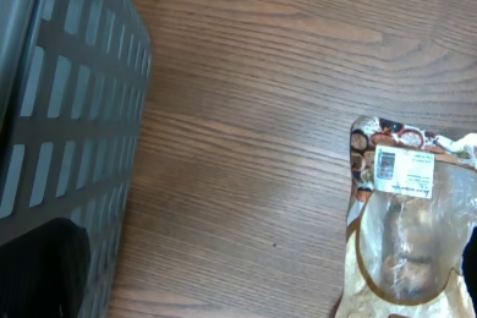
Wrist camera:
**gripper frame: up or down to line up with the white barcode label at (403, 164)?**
Move the gripper down.

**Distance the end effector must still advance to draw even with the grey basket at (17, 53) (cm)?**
About 2.8cm along the axis.

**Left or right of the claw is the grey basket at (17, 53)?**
For the grey basket at (17, 53), it's left.

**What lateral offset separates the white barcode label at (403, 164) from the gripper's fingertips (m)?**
Something like 0.111m right.

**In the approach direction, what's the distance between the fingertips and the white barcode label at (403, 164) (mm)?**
212mm in the pointing direction.

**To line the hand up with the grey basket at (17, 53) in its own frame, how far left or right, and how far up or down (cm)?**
Shift 6.6cm left and 3.8cm up.

